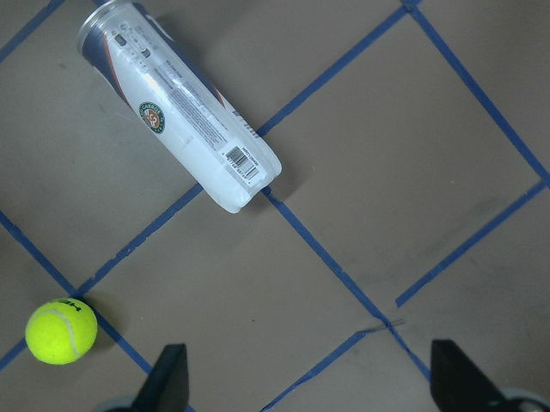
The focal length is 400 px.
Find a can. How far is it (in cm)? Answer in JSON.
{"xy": [178, 103], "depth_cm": 34.8}
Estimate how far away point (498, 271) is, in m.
0.445
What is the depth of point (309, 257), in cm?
44.1
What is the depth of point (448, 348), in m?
0.135
